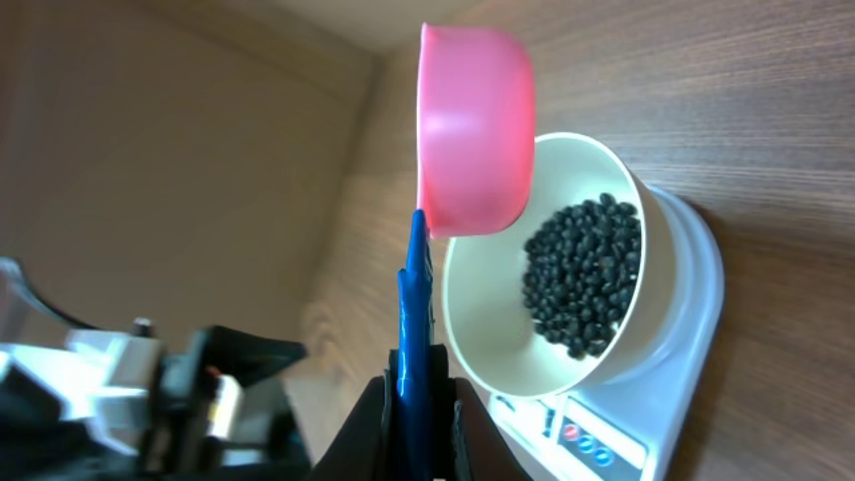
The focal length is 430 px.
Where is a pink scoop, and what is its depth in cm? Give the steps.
Pixel: (476, 79)
Opposite edges: (417, 130), (535, 130)
Apparent span = 535 - 417 = 118 px
Real span ~ 3.6 cm
Depth = focal length * real span / apparent span = 430 * 3.6 / 118 = 13.1 cm
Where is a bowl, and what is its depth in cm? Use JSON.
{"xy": [521, 366], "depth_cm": 29.9}
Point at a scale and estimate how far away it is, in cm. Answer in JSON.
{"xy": [597, 432], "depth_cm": 29.0}
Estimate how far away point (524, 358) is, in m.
0.310
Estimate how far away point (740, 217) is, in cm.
26.4
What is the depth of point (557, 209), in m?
0.335
